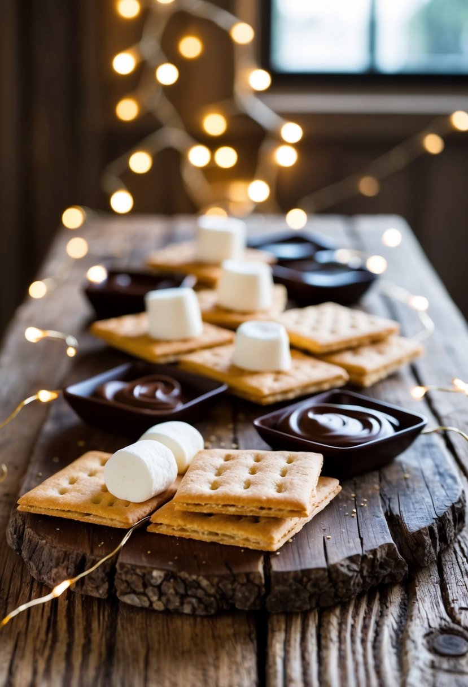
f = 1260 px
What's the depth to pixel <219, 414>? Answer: Close to 639 millimetres.
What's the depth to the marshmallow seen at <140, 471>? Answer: Close to 520 millimetres.
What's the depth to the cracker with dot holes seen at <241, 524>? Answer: Close to 509 millimetres.
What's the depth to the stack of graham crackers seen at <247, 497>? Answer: Close to 504 millimetres.
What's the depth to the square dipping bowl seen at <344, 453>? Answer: Close to 551 millimetres.
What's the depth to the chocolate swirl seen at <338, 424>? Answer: Close to 580 millimetres.
